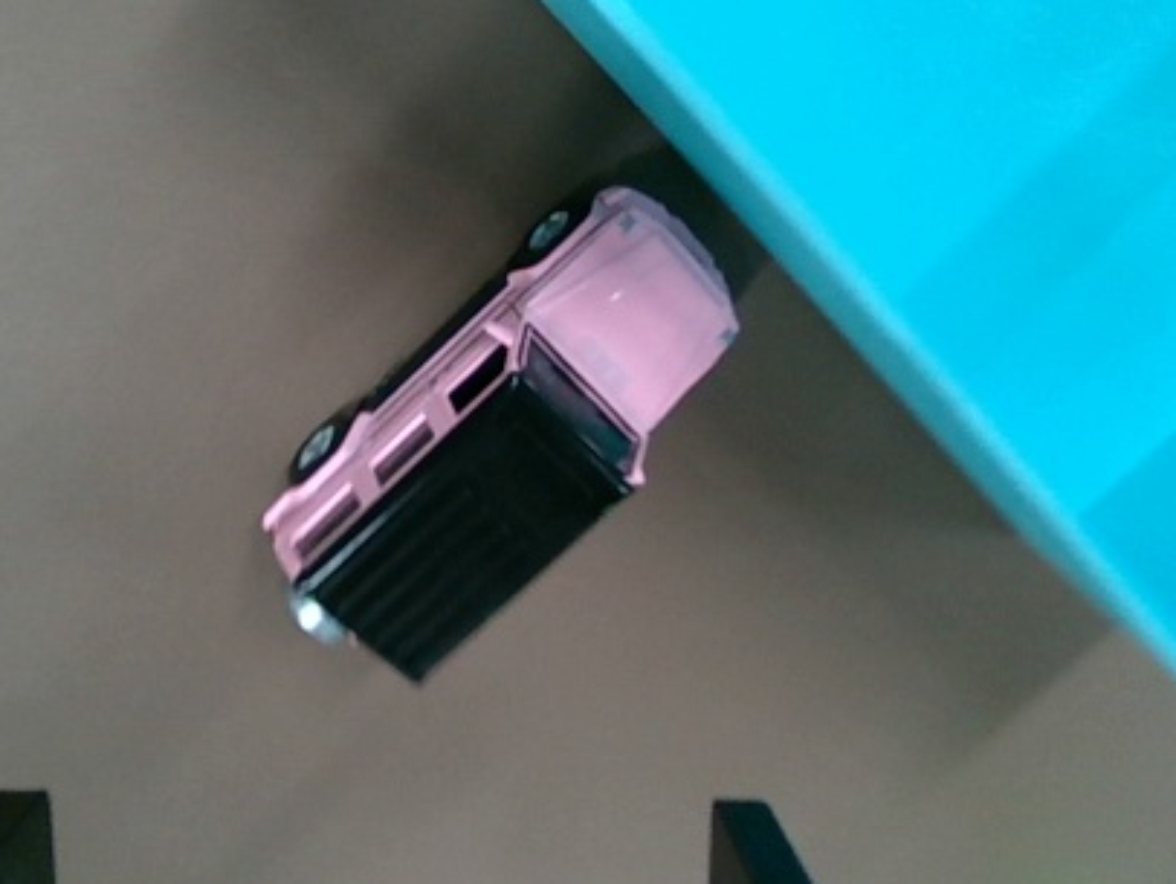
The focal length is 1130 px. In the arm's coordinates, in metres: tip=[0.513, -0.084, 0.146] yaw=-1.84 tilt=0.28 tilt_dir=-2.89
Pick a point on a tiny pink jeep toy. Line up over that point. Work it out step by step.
Tiny pink jeep toy: pixel (430, 502)
Going straight down, the gripper lands at: (350, 526)
Error right in the picture: about 0.017 m
Error up in the picture: about 0.006 m
Picture right, in the arm's axes = (cos(yaw), sin(yaw)) = (cos(-1.84), sin(-1.84)) = (-0.266, -0.964)
Picture up, in the arm's axes = (-sin(yaw), cos(yaw)) = (0.964, -0.266)
Move = error right * picture right + error up * picture up = 0.017 * (-0.266, -0.964) + 0.006 * (0.964, -0.266) = (0.001, -0.018) m
Target = tip + move = (0.513, -0.084) + (0.001, -0.018) = (0.514, -0.102) m
Length of the move = sqrt(0.001^2 + (-0.018)^2) = 0.018 m
Lined up already (within 0.02 m)? 0.018 < 0.02, so yes
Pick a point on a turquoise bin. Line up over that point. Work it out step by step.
Turquoise bin: pixel (1000, 4)
Going straight down, the gripper lands at: (350, 526)
Error right in the picture: about 0.177 m
Error up in the picture: about 0.110 m
Picture right, in the arm's axes = (cos(yaw), sin(yaw)) = (cos(-1.84), sin(-1.84)) = (-0.266, -0.964)
Picture up, in the arm's axes = (-sin(yaw), cos(yaw)) = (0.964, -0.266)
Move = error right * picture right + error up * picture up = 0.177 * (-0.266, -0.964) + 0.110 * (0.964, -0.266) = (0.059, -0.200) m
Target = tip + move = (0.513, -0.084) + (0.059, -0.200) = (0.572, -0.284) m
Length of the move = sqrt(0.059^2 + (-0.200)^2) = 0.209 m
Lined up already (within 0.02 m)? 0.209 >= 0.02, so no
